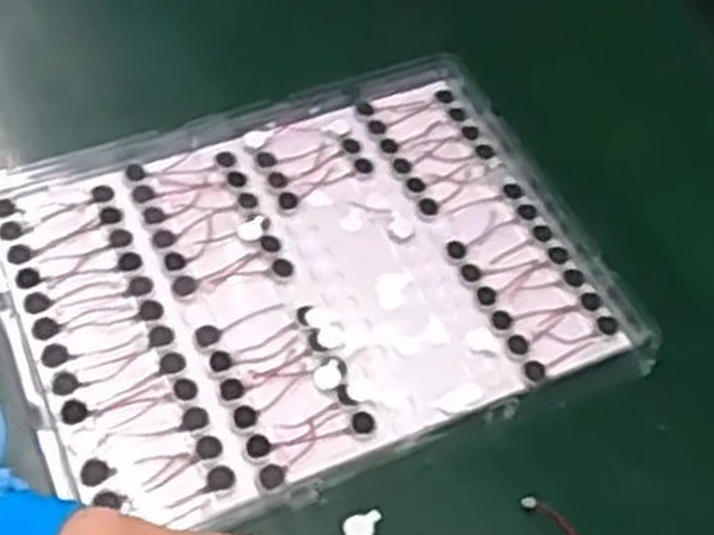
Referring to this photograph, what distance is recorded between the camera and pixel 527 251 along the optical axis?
0.41 m

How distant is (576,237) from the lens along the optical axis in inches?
16.43

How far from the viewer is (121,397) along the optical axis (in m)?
0.36

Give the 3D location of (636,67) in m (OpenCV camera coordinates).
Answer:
(0.167, -0.119, 0.620)

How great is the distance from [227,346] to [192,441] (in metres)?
0.04

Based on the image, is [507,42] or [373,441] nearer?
[373,441]

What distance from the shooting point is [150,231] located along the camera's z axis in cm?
40.8

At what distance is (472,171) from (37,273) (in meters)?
0.17

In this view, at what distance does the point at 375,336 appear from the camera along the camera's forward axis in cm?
38.5

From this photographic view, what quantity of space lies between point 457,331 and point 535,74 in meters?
0.27

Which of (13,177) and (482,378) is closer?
(482,378)

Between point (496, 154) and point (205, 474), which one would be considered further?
point (496, 154)

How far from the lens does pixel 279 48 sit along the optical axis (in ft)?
1.84

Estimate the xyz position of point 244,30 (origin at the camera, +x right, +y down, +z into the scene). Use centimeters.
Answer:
(-5.9, -12.4, 55.0)

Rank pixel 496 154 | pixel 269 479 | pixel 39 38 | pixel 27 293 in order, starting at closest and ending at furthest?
pixel 269 479 < pixel 27 293 < pixel 496 154 < pixel 39 38

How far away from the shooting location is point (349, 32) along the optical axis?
57.1 centimetres

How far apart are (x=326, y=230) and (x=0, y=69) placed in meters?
0.17

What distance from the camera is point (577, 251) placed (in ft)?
1.35

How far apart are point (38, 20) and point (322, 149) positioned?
159 mm

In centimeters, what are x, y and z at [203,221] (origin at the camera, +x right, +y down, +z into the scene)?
(-5.9, -1.8, 41.2)

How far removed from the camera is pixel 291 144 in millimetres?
438

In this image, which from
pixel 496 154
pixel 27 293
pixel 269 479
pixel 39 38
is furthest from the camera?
pixel 39 38
